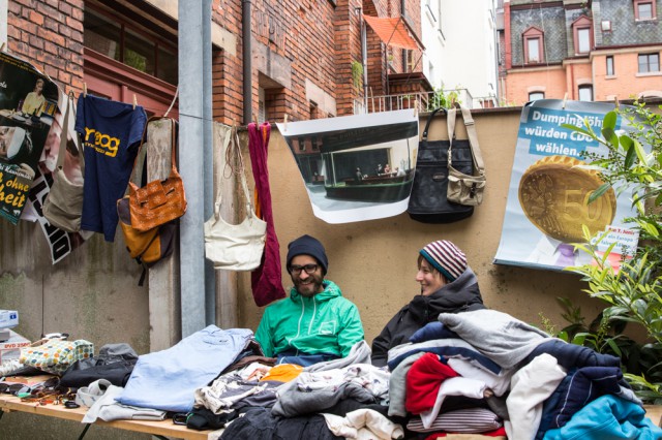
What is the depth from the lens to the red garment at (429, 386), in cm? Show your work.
Edges: (445, 363), (406, 411)
Real size parallel to the image plane ≈ 24.0 cm
Size in pixels = sqrt((445 - 406)^2 + (411 - 363)^2) = 62 px
Focal length ≈ 710 px
Distance from the camera = focal length * real size / size in pixels = 710 * 24.0 / 62 = 274.8 cm
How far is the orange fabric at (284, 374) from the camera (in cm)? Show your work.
Edges: (260, 380), (303, 368)
Real size parallel to the image plane ≈ 22.4 cm
Size in pixels = sqrt((303 - 260)^2 + (380 - 368)^2) = 45 px
Distance from the camera = focal length * real size / size in pixels = 710 * 22.4 / 45 = 353.4 cm
